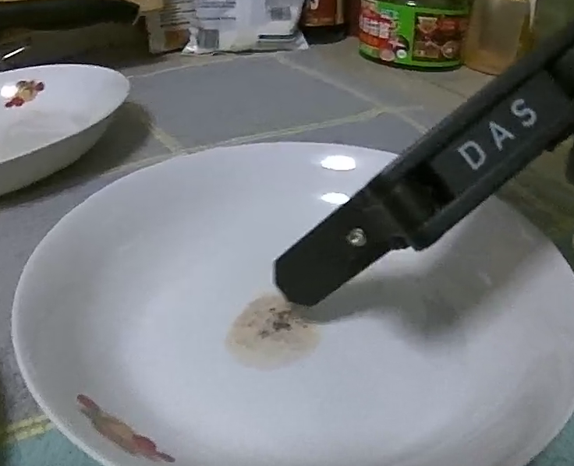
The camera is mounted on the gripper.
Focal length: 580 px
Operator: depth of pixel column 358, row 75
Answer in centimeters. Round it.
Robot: The depth is 46cm.
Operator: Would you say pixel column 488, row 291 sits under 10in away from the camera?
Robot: yes
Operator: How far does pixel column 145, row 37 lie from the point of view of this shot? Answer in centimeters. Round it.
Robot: Approximately 53cm.
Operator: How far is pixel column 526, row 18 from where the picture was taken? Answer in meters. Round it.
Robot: Approximately 0.47m.
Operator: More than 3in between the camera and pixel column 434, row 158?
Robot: yes
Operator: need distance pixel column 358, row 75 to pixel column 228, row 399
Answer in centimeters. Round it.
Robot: They're about 35cm apart.
